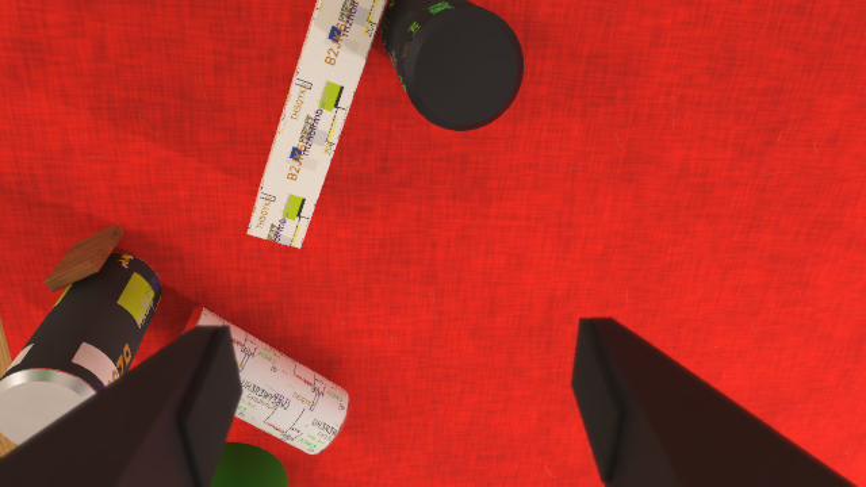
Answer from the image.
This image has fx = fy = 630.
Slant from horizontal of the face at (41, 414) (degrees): 0°
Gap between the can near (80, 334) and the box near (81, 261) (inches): 0.2 inches
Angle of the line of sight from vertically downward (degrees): 27°
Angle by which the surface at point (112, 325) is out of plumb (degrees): 0°
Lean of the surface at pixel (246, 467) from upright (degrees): 0°
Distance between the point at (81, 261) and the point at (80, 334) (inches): 2.1 inches
